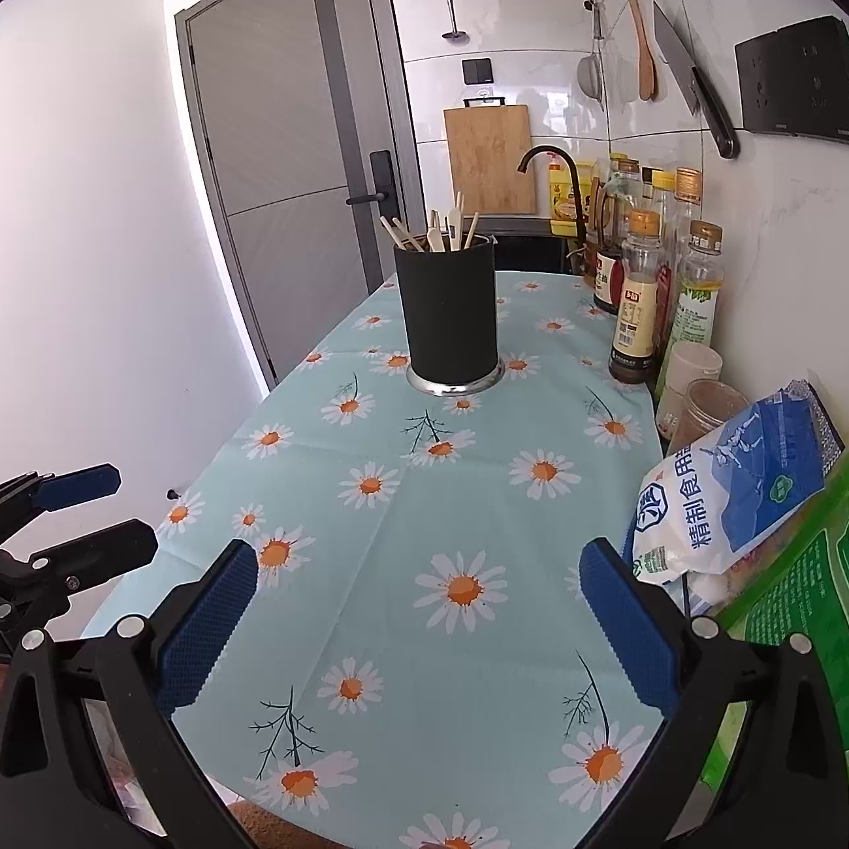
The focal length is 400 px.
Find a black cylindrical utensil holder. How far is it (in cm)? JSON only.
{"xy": [447, 290], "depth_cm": 37.9}
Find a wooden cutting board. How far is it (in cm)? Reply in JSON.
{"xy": [487, 140], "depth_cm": 94.6}
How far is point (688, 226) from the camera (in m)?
0.30
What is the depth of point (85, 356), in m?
1.03
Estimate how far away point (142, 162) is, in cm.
99.5
